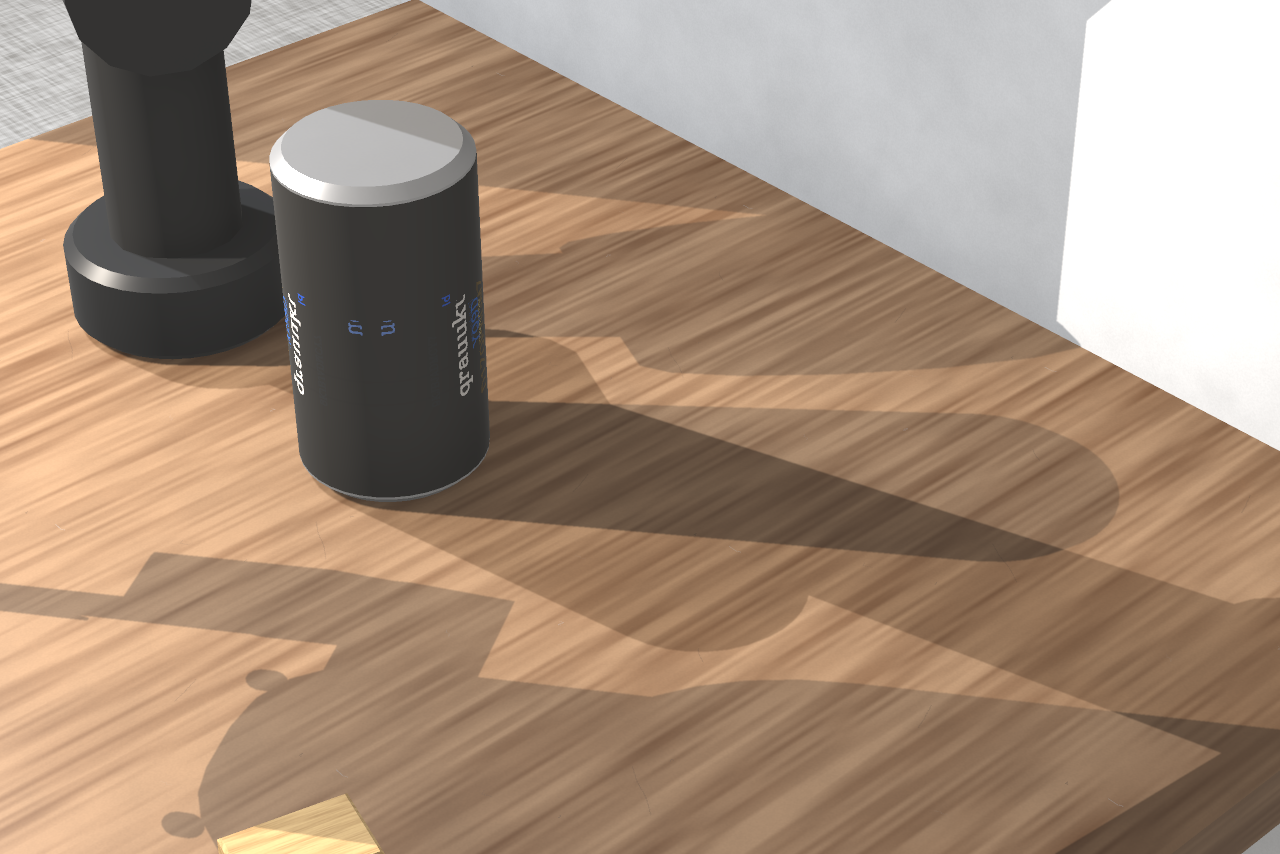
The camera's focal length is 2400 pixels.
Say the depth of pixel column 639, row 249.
949 mm from the camera.
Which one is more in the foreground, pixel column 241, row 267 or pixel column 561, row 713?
Pixel column 561, row 713.
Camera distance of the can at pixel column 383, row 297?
Around 762 mm.
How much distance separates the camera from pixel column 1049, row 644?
Around 752 mm.
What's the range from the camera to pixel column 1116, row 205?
850 mm or so.
